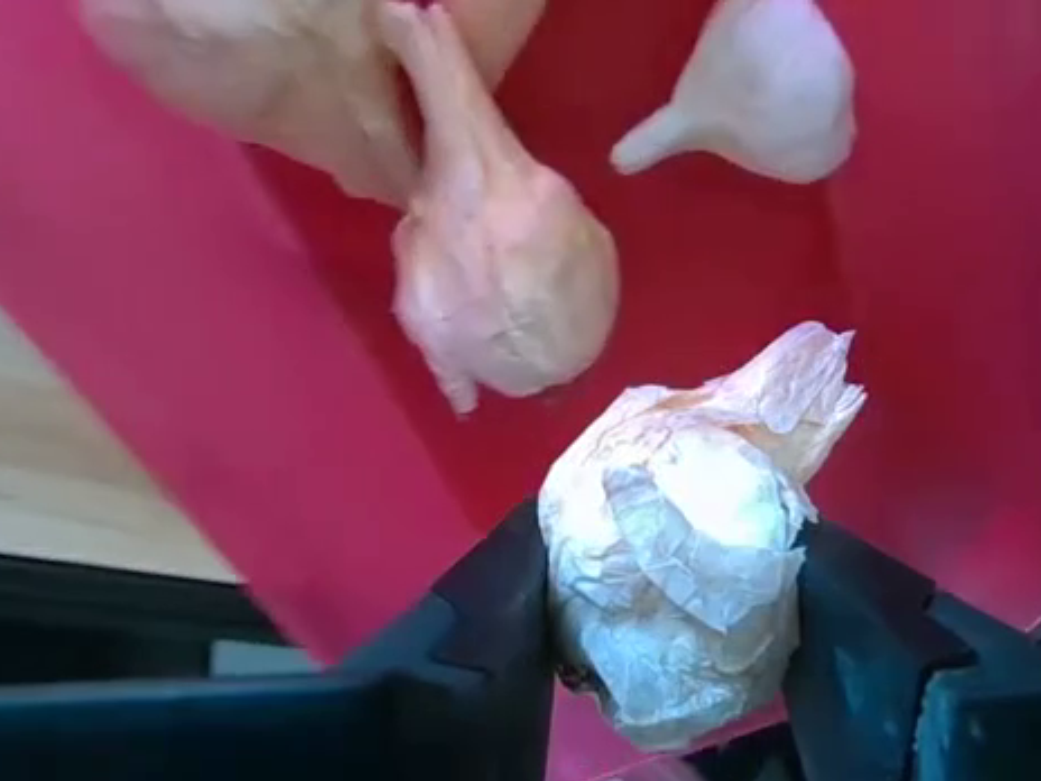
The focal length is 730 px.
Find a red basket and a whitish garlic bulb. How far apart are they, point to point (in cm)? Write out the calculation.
Red basket: pixel (144, 384), depth ~ 9.6 cm
Whitish garlic bulb: pixel (678, 539), depth ~ 8.8 cm
Gap in the image plane ~ 7.3 cm
Depth gap = 9.6 - 8.8 = 0.8 cm
Total distance = sqrt(gap in the image plane**2 + depth gap**2) = sqrt(7.3**2 + 0.8**2) = 7.3 cm
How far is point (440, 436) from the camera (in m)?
0.173
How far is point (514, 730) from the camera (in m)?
0.065
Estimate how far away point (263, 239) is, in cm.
13.8
